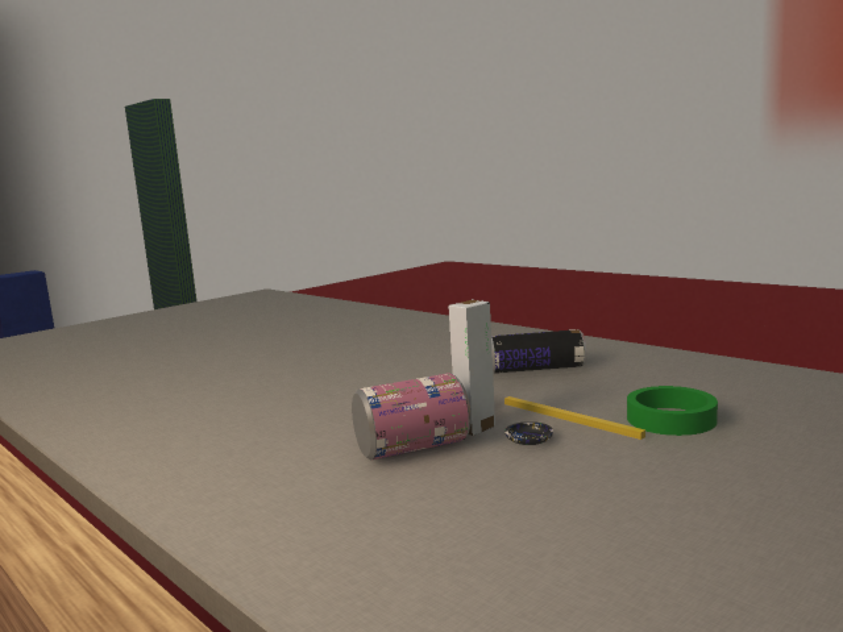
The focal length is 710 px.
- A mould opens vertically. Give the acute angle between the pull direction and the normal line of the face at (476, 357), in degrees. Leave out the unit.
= 90
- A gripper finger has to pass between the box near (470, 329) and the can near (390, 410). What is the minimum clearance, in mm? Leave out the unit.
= 5
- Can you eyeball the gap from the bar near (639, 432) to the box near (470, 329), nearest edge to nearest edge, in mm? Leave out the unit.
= 64
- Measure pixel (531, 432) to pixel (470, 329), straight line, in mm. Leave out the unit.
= 132
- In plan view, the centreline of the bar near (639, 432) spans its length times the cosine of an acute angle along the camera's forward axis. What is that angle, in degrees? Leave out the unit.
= 42
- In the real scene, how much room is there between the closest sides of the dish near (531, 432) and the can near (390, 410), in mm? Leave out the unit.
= 40
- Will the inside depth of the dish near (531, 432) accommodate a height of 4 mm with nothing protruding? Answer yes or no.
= yes
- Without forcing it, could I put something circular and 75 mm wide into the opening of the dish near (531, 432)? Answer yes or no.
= no
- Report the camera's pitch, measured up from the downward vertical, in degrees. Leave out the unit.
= 78
